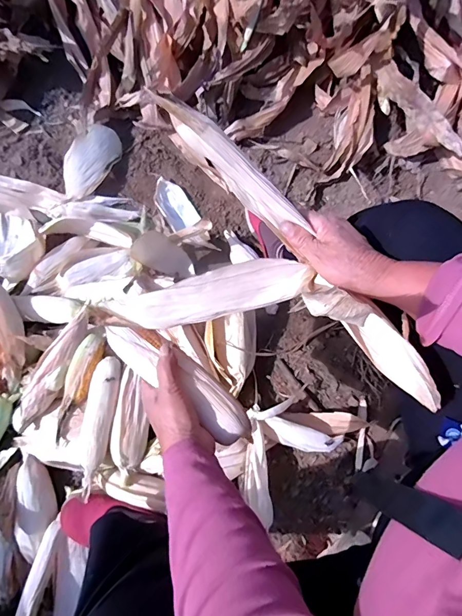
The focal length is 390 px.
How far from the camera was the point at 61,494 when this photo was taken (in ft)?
2.476

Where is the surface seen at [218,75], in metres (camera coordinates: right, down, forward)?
(-0.027, -0.494, 0.820)

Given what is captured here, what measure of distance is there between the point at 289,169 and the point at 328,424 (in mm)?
568

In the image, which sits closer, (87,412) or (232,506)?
(232,506)

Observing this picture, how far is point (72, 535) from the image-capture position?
67.8 centimetres

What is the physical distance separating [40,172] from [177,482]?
0.883 m

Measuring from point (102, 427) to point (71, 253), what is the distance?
1.331ft

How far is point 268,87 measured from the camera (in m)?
0.954

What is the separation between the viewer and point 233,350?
727mm

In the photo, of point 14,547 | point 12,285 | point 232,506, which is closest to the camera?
point 232,506

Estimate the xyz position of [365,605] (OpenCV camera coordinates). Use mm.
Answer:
(103, 230, 298)

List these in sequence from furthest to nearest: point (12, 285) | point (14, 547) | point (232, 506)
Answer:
point (12, 285), point (14, 547), point (232, 506)

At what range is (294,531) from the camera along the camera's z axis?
0.721m

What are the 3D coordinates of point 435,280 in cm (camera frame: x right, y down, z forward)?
(19.1, -2.6, 36.0)

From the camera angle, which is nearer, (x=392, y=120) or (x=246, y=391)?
(x=246, y=391)

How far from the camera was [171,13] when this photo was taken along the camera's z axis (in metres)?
0.944

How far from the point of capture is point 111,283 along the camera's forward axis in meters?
0.822

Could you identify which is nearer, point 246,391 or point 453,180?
point 246,391

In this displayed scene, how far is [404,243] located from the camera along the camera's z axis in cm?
42.0

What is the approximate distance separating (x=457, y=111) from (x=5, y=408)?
1142 millimetres

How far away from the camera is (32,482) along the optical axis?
731mm

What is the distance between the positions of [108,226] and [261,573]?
748mm

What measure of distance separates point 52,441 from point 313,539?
1.729ft
